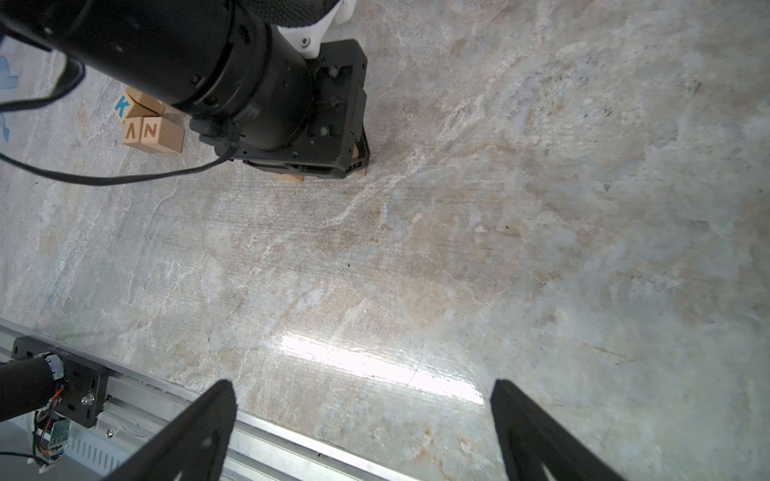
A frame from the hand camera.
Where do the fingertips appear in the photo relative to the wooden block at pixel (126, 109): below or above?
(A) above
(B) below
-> B
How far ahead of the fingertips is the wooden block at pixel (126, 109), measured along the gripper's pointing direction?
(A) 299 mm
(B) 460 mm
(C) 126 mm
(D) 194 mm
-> A
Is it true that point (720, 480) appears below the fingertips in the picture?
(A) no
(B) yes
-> B
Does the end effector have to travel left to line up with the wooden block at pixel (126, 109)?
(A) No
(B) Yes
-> B
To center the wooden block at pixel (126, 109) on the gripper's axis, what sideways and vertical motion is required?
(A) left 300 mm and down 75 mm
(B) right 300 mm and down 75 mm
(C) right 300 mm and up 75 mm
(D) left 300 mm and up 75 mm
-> D
